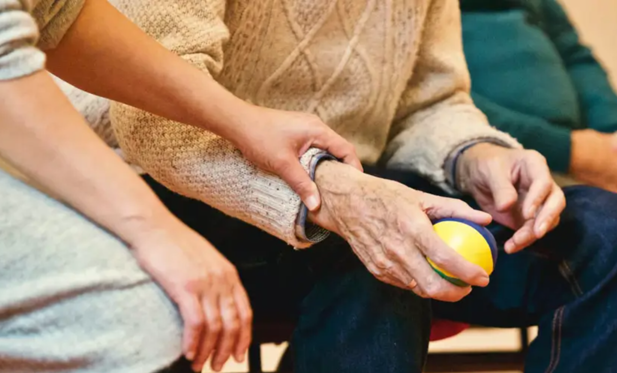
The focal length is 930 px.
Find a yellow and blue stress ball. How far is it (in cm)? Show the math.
Location: (466, 245)
Opposite edges: (435, 221), (494, 267)
Size in the image = sqrt((494 - 435)**2 + (267 - 221)**2) = 75 px
Real size ~ 6.2 cm
Depth = focal length * real size / size in the image = 930 * 6.2 / 75 = 76.9 cm
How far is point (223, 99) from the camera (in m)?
0.82
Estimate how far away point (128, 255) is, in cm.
68.2
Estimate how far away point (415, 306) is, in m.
0.87
